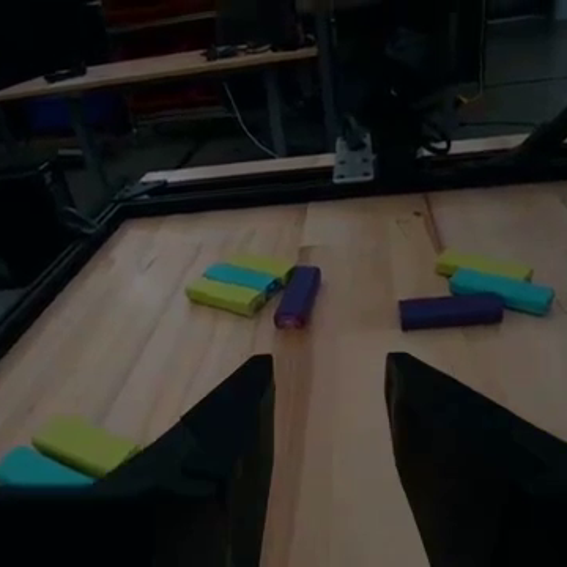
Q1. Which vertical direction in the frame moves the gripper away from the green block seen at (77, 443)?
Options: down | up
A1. up

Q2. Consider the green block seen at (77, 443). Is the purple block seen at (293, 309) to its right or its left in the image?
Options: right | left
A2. right

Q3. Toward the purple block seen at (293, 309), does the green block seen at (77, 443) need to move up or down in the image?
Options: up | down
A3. up

